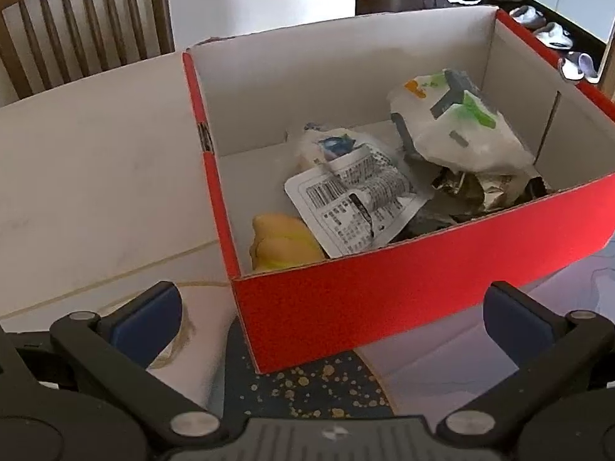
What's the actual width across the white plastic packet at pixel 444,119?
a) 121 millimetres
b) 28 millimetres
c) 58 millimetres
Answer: c
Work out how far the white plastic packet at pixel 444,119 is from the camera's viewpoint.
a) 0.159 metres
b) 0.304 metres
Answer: b
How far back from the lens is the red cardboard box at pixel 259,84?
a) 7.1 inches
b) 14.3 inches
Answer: b
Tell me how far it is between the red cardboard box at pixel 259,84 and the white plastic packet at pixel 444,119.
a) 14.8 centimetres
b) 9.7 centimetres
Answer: a
